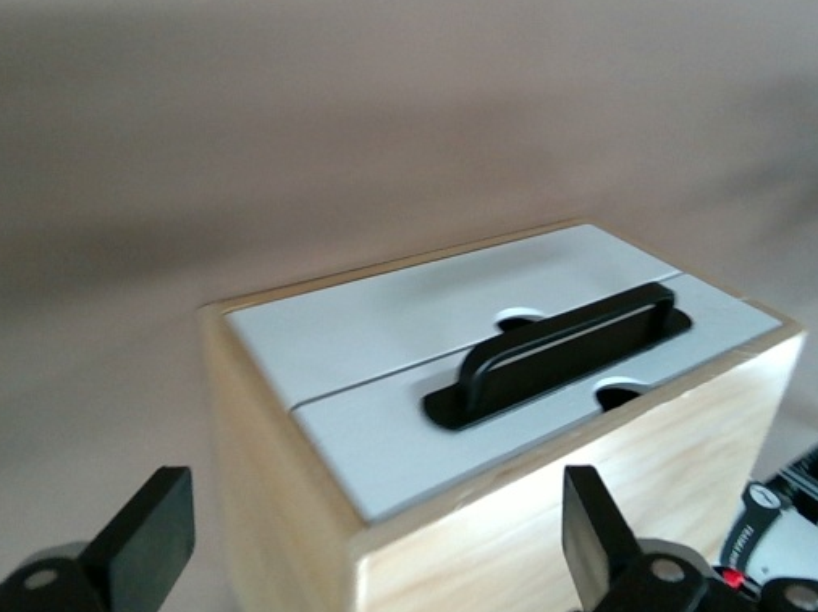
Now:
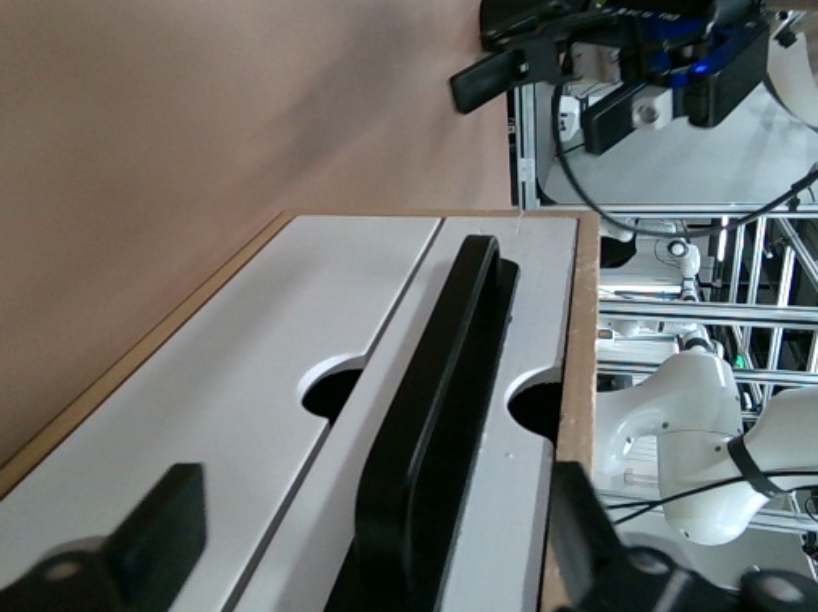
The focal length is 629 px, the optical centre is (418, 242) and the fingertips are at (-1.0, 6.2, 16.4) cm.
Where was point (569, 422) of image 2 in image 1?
[622, 410]
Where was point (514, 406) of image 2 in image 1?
[605, 391]
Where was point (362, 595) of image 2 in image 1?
[451, 399]
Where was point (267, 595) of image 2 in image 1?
[415, 376]
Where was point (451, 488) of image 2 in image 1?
[523, 393]
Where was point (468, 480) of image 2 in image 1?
[536, 396]
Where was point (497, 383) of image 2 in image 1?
[603, 373]
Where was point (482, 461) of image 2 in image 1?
[555, 397]
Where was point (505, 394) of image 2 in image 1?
[601, 381]
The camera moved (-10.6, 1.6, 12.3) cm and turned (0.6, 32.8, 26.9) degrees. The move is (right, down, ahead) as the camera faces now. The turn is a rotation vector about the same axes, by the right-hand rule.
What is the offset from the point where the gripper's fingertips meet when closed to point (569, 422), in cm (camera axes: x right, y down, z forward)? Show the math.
In image 1: (622, 410)
Lens distortion: small
Without the rotation = (622, 410) rotated by (-0.6, -32.8, -26.9) degrees = (319, 386)
Shift in x = 319 - 569 = -250 px
Pixels from centre = 319 - 418 = -99 px
Depth = (focal length × move right - pixels from centre × move ahead) / shift = (629 × (-10.6) - (-99) × 12.3) / (-250) = (-6667.4 - (-1217.7)) / (-250) = -5449.7 / (-250) = 21.8 cm
Right of the camera = (x - centre x) × depth / focal length = (569 - 418) × 21.8 / 629 = 5.2 cm
Down from the camera = (y - centre y) × depth / focal length = (422 - 242) × 21.8 / 629 = 6.2 cm
From the fingertips = (right, down, depth) - fingertips = (5.2, 6.2, 21.8) - (-1.0, 6.2, 16.4) = (6.2, 0.0, 5.4) cm
If I closed now, would that point be between the fingertips? no
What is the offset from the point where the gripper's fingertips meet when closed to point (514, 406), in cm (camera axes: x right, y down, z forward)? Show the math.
In image 1: (605, 391)
Lens distortion: small
Without the rotation = (605, 391) rotated by (-0.6, -32.8, -26.9) degrees = (297, 379)
Shift in x = 297 - 514 = -217 px
Pixels from centre = 297 - 418 = -121 px
Depth = (focal length × move right - pixels from centre × move ahead) / shift = (629 × (-10.6) - (-121) × 12.3) / (-217) = (-6667.4 - (-1488.3)) / (-217) = -5179.1 / (-217) = 23.9 cm
Right of the camera = (x - centre x) × depth / focal length = (514 - 418) × 23.9 / 629 = 3.6 cm
Down from the camera = (y - centre y) × depth / focal length = (406 - 242) × 23.9 / 629 = 6.2 cm
From the fingertips = (right, down, depth) - fingertips = (3.6, 6.2, 23.9) - (-1.0, 6.2, 16.4) = (4.6, 0.0, 7.5) cm
If I closed now, would that point be between the fingertips? no
